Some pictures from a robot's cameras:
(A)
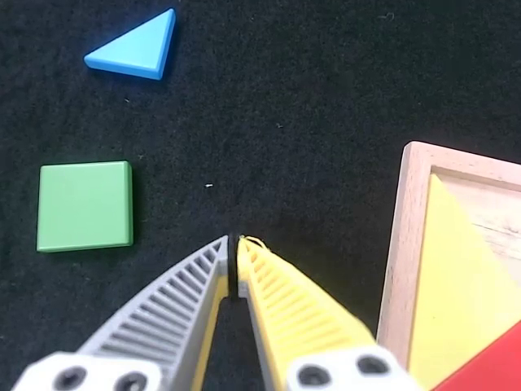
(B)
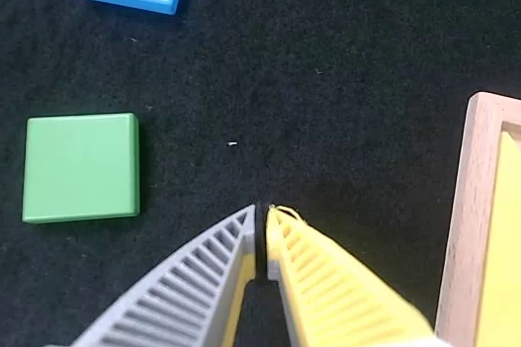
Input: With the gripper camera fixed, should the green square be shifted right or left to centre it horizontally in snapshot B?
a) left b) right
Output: b) right
